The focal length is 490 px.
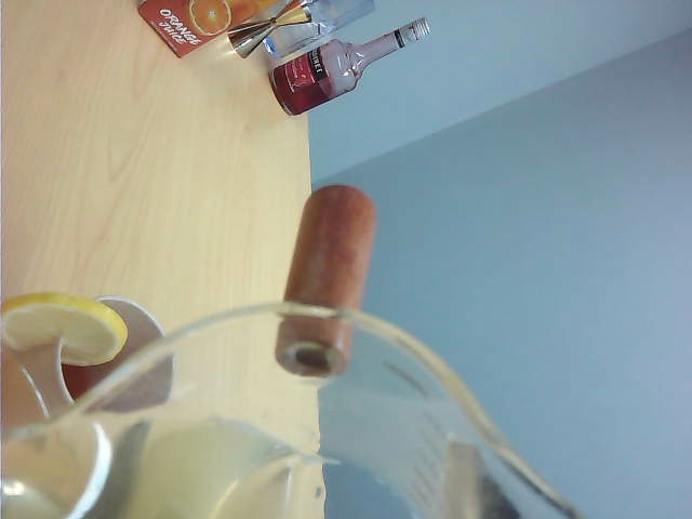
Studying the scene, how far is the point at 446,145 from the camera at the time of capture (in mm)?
2114

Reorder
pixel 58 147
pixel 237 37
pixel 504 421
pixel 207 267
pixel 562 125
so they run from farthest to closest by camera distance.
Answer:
1. pixel 562 125
2. pixel 504 421
3. pixel 237 37
4. pixel 207 267
5. pixel 58 147

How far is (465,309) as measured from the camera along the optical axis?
5.550 ft

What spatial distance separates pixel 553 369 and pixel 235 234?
1192 mm

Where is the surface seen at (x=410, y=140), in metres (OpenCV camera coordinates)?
(0.259, -0.525, 2.190)

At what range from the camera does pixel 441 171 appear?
2.055 meters

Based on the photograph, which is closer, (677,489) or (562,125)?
(677,489)

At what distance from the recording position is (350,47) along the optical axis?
817mm

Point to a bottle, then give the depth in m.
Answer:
(336, 65), 0.813 m

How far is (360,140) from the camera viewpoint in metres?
2.201

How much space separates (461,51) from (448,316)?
0.984 metres

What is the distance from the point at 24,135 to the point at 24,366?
0.207m

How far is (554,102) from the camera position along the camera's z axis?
193.0 centimetres

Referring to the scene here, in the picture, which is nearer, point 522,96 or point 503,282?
point 503,282

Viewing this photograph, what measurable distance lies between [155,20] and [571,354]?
1.369 meters

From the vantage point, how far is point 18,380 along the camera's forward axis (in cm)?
24.6

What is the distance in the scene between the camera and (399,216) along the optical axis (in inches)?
80.51

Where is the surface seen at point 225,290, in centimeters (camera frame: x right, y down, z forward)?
(-14.0, 3.6, 54.1)
